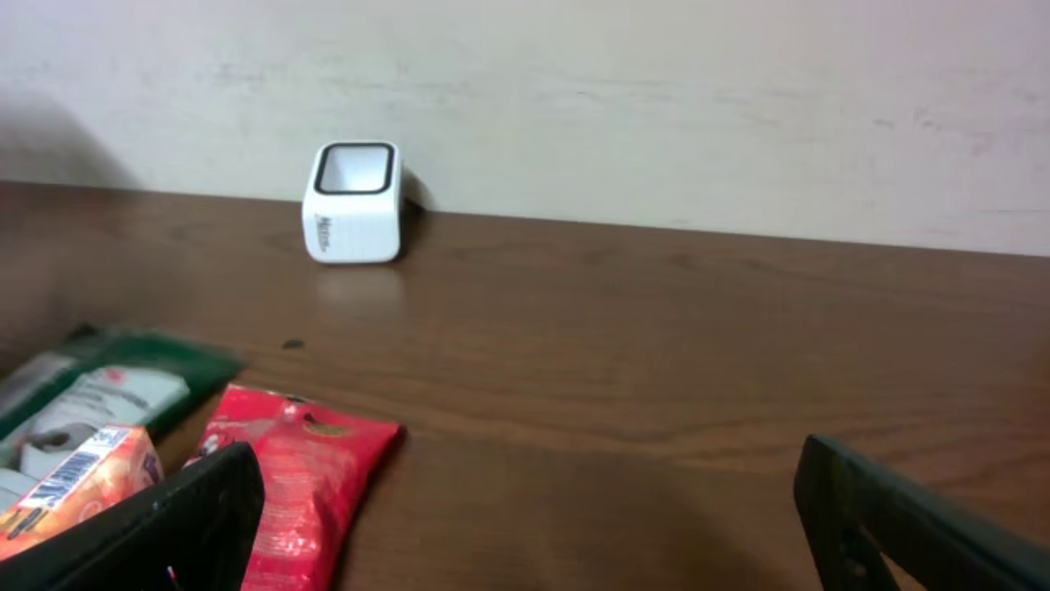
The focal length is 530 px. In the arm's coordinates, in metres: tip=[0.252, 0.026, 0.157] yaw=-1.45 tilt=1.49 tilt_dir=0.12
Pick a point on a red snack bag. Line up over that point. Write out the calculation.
Red snack bag: pixel (319, 445)
Going straight down, the gripper lands: below the picture
Error right in the picture ~ -0.104 m
Error up in the picture ~ 0.134 m
Picture right, in the arm's axes = (cos(yaw), sin(yaw)) = (cos(-1.45), sin(-1.45)) = (0.121, -0.993)
Picture up, in the arm's axes = (-sin(yaw), cos(yaw)) = (0.993, 0.121)
Move = error right * picture right + error up * picture up = -0.104 * (0.121, -0.993) + 0.134 * (0.993, 0.121) = (0.120, 0.119) m
Target = tip + move = (0.252, 0.026) + (0.120, 0.119) = (0.372, 0.145) m
Length of the move = sqrt(0.120**2 + 0.119**2) = 0.169 m
Already lined up (within 0.02 m)? 0.169 >= 0.02, so no
